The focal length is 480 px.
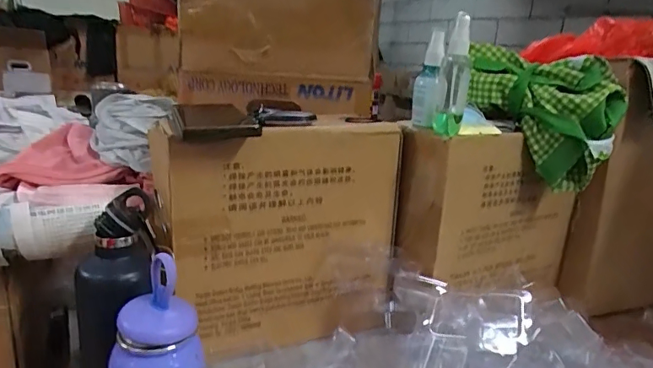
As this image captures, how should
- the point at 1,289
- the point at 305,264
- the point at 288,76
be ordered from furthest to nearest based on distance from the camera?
the point at 288,76 > the point at 305,264 > the point at 1,289

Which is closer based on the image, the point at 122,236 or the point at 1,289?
the point at 122,236

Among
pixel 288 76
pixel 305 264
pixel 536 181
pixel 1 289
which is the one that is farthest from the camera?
pixel 288 76

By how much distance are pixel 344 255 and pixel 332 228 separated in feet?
0.137

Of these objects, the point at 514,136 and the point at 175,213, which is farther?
the point at 514,136

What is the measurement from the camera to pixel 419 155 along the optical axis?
606 mm

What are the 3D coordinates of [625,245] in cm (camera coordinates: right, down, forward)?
(46.2, 9.5, 74.5)

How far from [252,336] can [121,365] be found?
0.728ft

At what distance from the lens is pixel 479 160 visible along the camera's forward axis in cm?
58.7

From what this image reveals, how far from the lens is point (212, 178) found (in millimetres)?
504

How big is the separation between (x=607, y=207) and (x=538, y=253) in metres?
0.122

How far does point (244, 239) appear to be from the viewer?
0.544 meters

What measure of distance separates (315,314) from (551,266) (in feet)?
1.243

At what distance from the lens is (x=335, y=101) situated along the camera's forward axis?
2.575 ft

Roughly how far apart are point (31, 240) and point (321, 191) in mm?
296

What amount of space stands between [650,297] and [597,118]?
1.301 ft

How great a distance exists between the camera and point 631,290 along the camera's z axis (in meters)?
0.768

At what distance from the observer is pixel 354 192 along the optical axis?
1.932 ft

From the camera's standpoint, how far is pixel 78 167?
636 mm

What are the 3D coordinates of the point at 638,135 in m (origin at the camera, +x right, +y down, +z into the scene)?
(0.456, -0.071, 0.705)

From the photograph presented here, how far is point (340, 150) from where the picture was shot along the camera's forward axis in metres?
0.562

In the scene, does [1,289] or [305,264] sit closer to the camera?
[1,289]

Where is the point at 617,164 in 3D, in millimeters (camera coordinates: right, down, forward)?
(423, -29, 699)
